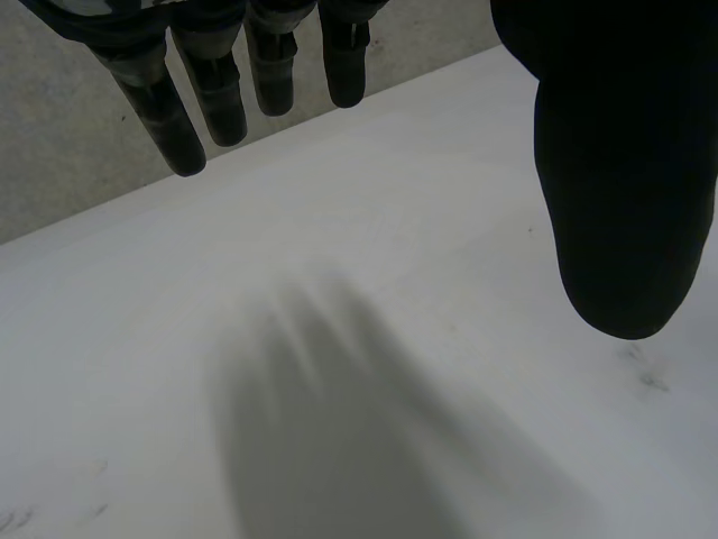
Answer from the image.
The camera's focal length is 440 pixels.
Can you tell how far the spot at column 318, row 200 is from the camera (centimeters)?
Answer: 40.7 centimeters.
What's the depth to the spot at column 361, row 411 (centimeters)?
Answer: I'd say 18.9 centimeters.
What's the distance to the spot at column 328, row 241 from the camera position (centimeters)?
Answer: Roughly 33.1 centimeters.
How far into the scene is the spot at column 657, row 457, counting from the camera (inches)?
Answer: It's roughly 5.5 inches from the lens.
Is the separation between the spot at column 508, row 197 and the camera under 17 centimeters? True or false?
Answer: false
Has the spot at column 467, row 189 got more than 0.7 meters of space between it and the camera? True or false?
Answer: false
